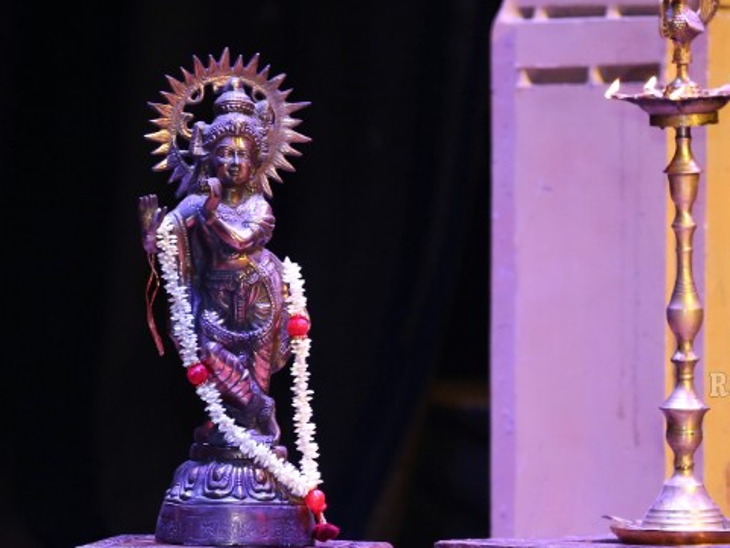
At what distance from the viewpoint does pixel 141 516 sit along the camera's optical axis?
19252mm

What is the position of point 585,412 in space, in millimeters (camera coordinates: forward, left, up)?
(14484, -579, -364)

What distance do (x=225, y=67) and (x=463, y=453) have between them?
637 cm

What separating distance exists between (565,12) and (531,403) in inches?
40.9

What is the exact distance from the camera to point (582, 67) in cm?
1444

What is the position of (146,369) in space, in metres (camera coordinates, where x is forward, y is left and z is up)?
(19.29, 0.77, -0.34)

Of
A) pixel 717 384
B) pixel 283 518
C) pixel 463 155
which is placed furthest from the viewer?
pixel 463 155

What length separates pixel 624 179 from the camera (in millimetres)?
14360

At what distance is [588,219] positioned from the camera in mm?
14468

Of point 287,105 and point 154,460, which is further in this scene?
point 154,460

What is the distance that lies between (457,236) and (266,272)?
19.2ft

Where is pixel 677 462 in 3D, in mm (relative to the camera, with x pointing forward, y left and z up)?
(12419, -706, -425)

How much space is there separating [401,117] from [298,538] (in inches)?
245

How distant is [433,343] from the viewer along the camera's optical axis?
59.7ft

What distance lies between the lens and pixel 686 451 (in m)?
12.4

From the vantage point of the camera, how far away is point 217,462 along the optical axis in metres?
12.1

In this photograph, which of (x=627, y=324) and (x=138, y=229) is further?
(x=138, y=229)

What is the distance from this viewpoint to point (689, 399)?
12458mm

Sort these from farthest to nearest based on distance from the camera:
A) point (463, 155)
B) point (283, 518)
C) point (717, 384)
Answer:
point (463, 155) > point (717, 384) > point (283, 518)

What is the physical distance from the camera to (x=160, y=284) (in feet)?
40.8

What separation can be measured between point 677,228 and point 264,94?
989mm

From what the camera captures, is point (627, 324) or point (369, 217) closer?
point (627, 324)

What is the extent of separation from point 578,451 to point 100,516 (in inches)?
202
